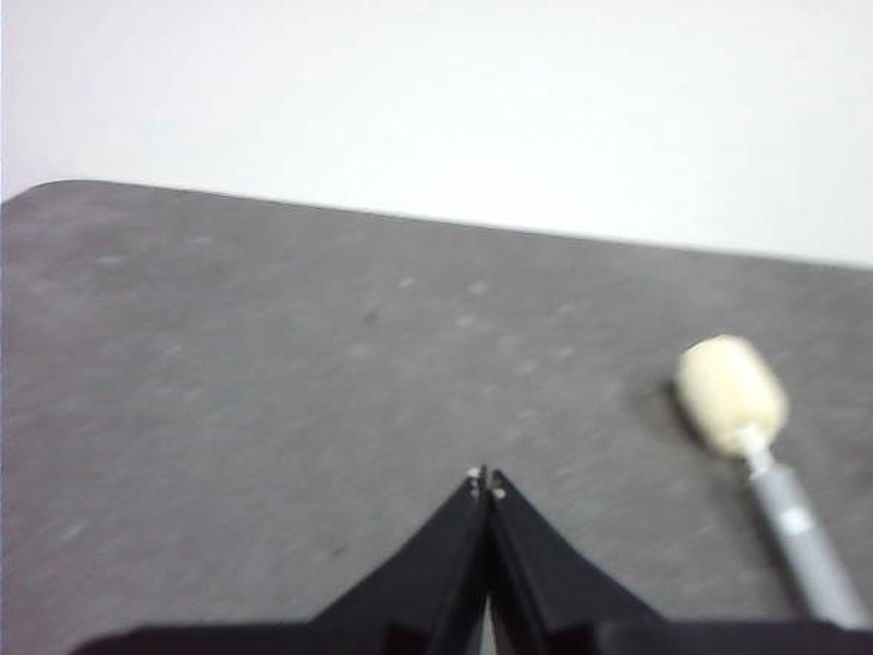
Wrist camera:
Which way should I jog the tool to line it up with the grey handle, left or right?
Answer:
right
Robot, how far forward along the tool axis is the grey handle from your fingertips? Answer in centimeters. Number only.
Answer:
15.2
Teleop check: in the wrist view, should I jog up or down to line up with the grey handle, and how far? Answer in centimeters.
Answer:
down 13.8
